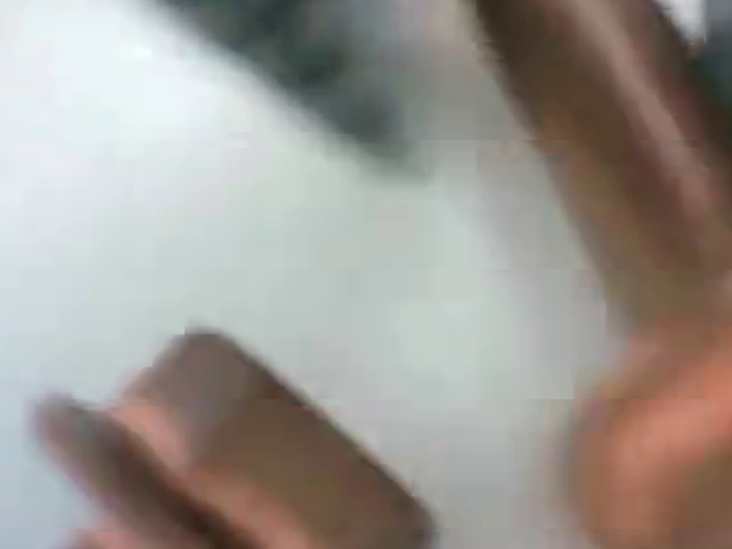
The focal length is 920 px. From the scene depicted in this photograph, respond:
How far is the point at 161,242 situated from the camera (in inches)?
4.45

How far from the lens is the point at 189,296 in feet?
0.381

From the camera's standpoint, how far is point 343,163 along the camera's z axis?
0.111 meters

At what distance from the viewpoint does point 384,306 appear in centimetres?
11.9

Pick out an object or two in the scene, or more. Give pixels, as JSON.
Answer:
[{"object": "coppery flanged bolt", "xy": [684, 254]}]

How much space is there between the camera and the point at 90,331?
0.117m

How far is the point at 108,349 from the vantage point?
4.64 inches

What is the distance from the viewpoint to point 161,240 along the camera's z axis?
11.3 cm
